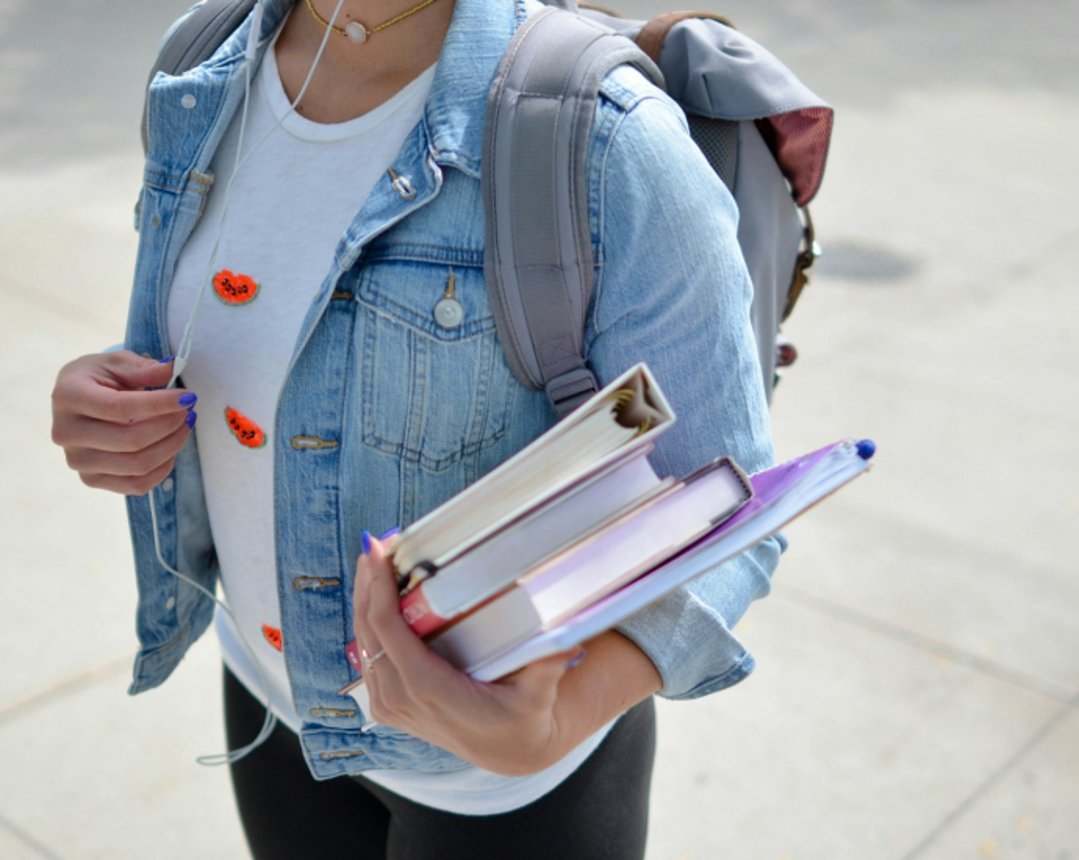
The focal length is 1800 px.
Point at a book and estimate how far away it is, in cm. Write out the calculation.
Location: (698, 555)
Edges: (485, 680), (873, 446)
Span in pixels = sqrt((873 - 485)^2 + (680 - 446)^2) = 453 px
True span: about 27.3 cm
Depth = focal length * true span / span in pixels = 1800 * 27.3 / 453 = 108.5 cm
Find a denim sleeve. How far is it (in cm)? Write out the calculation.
Location: (690, 363)
Edges: (657, 96), (718, 687)
Span in pixels = sqrt((718 - 657)^2 + (687 - 96)^2) = 594 px
True span: about 40.5 cm
Depth = focal length * true span / span in pixels = 1800 * 40.5 / 594 = 122.7 cm
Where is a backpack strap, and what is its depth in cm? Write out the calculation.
Location: (544, 196)
Edges: (554, 8), (554, 408)
Span in pixels = 408 - 8 = 400 px
True span: about 27.6 cm
Depth = focal length * true span / span in pixels = 1800 * 27.6 / 400 = 124.2 cm
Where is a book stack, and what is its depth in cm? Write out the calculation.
Location: (590, 533)
Edges: (351, 646), (871, 444)
Span in pixels = sqrt((871 - 351)^2 + (646 - 444)^2) = 558 px
True span: about 33.1 cm
Depth = focal length * true span / span in pixels = 1800 * 33.1 / 558 = 106.8 cm
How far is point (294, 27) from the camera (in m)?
1.44
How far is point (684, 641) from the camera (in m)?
1.23
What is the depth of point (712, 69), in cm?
143.2
